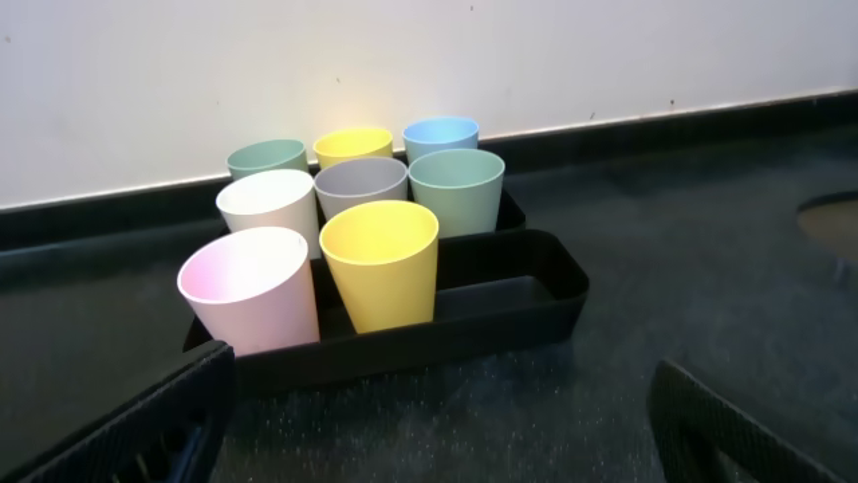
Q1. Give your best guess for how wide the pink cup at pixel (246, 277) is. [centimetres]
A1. It measures about 6.8 centimetres.

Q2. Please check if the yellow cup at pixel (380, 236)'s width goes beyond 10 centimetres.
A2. no

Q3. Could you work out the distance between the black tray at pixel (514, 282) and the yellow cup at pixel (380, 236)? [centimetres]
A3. Approximately 12.4 centimetres.

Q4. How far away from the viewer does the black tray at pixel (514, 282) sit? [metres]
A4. I'd say 0.361 metres.

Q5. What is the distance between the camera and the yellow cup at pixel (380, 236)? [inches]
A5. It's 12.2 inches away.

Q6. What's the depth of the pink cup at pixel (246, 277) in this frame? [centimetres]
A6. Somewhere near 29.1 centimetres.

